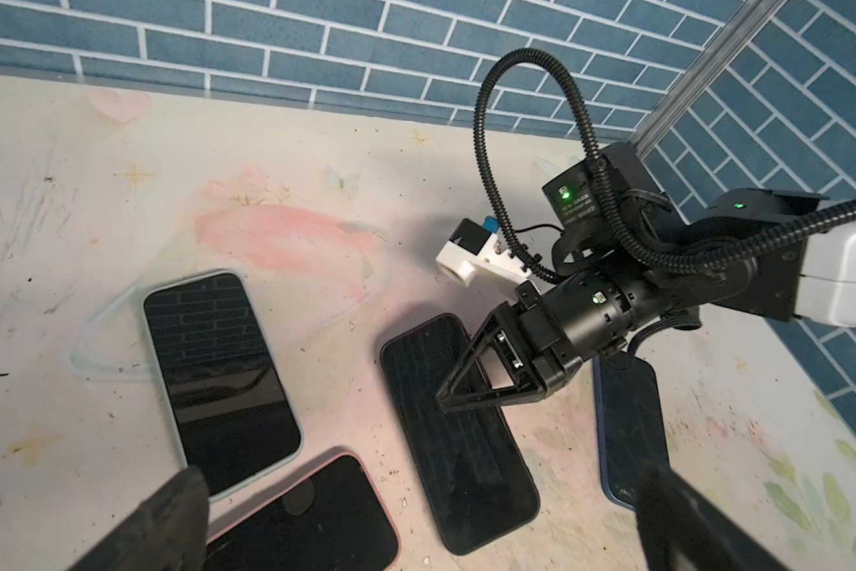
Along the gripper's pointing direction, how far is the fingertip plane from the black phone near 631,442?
~0.218 metres
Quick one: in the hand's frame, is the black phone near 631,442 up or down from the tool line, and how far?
down 0.260 metres
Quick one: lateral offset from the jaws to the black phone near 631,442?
right 0.204 metres
